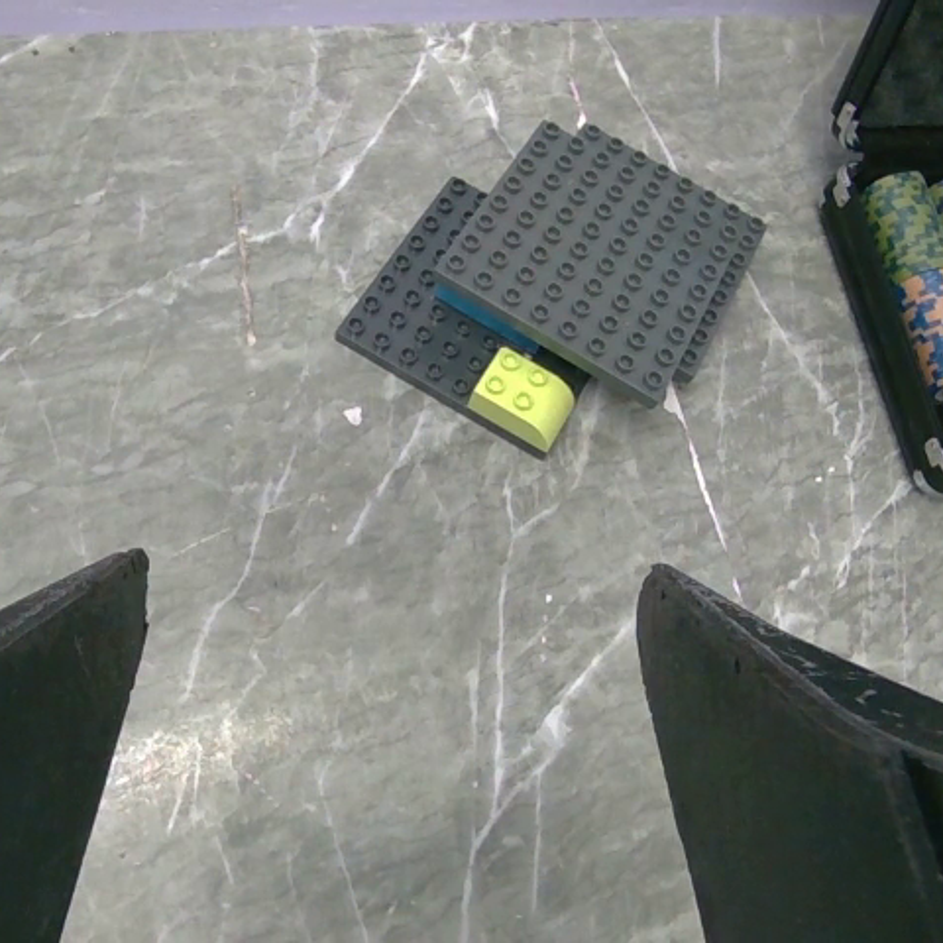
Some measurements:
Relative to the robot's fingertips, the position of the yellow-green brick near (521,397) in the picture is higher.
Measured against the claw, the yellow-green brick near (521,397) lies right.
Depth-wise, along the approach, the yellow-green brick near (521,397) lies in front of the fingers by 0.219 meters.
